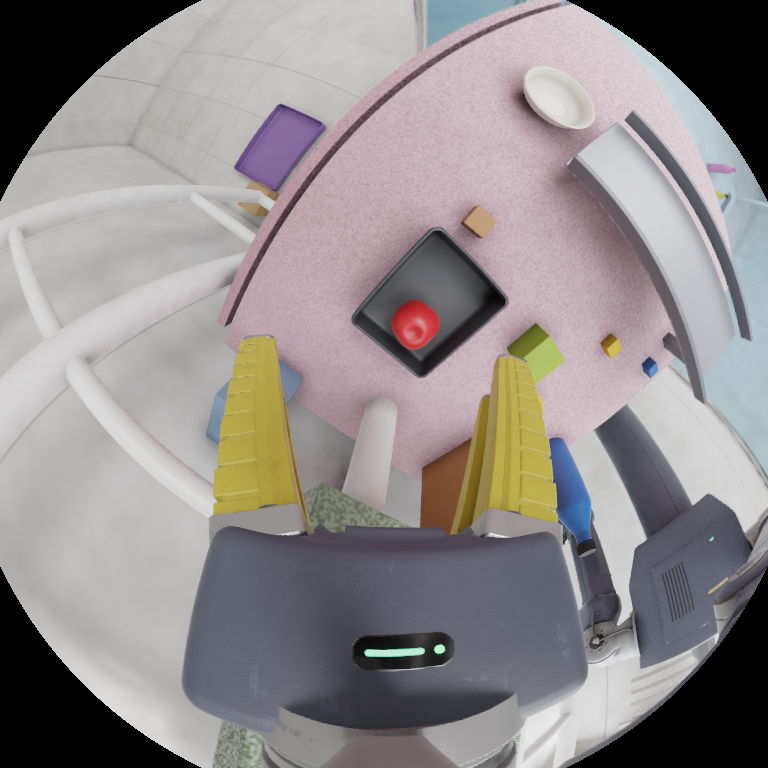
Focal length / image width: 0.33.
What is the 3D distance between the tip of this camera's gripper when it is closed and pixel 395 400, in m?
0.279

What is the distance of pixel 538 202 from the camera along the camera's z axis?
0.225 m

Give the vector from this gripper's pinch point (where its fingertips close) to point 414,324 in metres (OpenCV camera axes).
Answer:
(0.031, -0.058, 0.121)

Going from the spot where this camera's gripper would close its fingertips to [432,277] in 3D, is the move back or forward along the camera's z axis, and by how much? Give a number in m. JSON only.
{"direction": "forward", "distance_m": 0.143}

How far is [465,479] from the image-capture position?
0.111 metres

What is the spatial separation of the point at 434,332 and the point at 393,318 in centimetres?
5.0

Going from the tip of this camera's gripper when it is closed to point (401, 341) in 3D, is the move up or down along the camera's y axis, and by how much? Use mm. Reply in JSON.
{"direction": "up", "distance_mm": 42}

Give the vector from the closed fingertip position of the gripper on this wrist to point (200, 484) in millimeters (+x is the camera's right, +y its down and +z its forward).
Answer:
(-154, 90, 17)

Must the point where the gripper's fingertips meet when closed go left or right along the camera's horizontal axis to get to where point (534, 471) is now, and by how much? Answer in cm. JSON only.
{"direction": "right", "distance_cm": 4.7}

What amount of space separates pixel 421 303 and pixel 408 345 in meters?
0.052

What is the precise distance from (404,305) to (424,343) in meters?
0.049

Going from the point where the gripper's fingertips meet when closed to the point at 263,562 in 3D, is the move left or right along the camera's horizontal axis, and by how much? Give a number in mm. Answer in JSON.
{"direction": "left", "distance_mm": 26}

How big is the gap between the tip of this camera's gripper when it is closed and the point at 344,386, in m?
0.282

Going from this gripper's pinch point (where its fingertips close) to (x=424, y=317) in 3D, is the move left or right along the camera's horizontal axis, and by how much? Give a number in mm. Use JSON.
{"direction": "right", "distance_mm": 42}

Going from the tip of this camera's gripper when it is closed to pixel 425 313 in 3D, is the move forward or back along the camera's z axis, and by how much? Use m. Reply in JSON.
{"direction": "forward", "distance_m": 0.123}

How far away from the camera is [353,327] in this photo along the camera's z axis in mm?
360

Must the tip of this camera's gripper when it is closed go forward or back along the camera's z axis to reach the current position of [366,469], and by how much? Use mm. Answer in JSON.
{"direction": "forward", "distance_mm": 153}

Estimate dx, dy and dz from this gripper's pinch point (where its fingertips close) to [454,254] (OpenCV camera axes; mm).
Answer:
(83, -148, 123)

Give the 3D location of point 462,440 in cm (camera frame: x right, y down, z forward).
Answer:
(14.7, 10.6, 45.6)

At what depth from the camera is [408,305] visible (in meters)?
0.279
